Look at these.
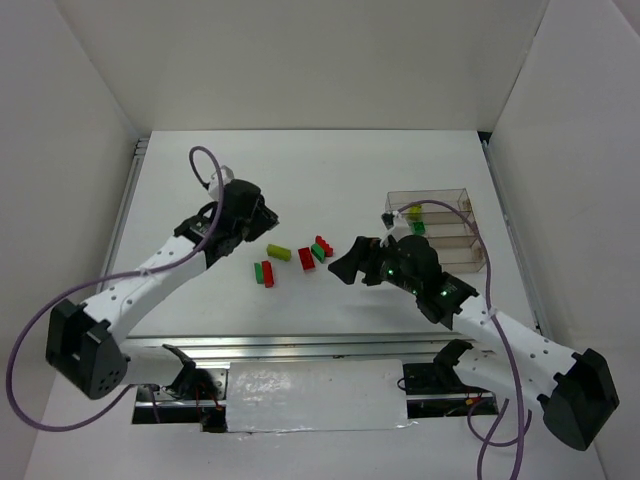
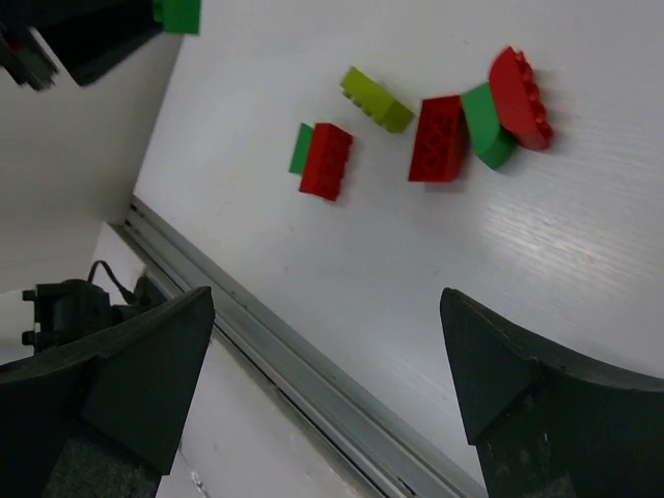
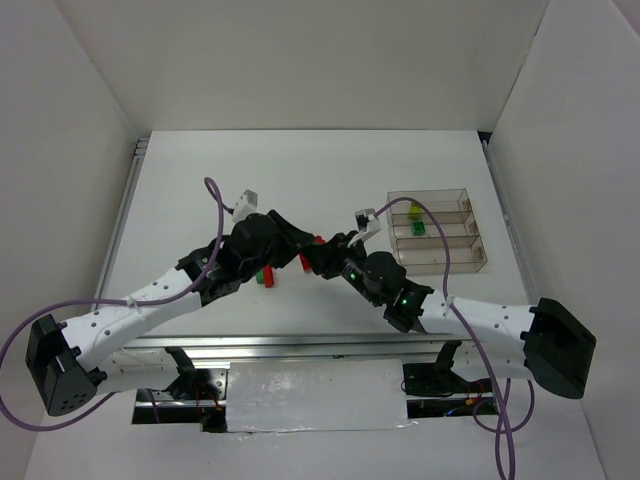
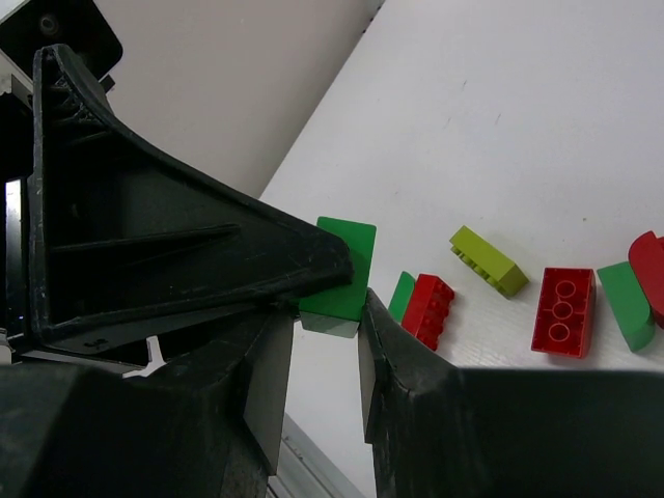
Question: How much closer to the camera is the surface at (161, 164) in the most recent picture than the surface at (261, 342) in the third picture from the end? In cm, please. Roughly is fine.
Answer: 29 cm

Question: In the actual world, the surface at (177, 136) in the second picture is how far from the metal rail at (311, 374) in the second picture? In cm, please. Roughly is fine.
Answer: Approximately 42 cm

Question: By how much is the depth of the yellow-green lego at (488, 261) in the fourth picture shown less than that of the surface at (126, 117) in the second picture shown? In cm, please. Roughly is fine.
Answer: 34 cm

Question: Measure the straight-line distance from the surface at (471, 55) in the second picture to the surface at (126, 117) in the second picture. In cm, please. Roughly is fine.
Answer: Approximately 58 cm

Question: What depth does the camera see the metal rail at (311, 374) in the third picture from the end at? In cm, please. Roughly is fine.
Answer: Approximately 37 cm

